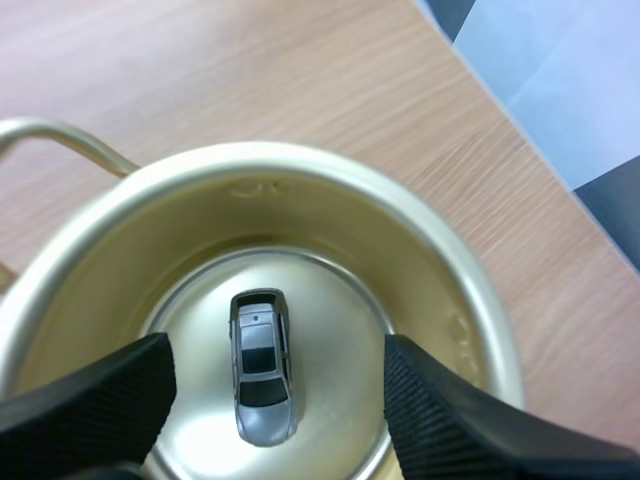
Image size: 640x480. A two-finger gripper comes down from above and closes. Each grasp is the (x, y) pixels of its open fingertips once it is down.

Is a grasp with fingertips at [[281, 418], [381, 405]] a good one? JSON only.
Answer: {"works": false, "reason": "finger_hits_object"}

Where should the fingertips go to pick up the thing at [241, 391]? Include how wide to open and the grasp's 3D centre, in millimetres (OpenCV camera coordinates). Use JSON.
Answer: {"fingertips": [[212, 369], [314, 358]], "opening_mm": 46, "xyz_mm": [-26, 54, 176]}

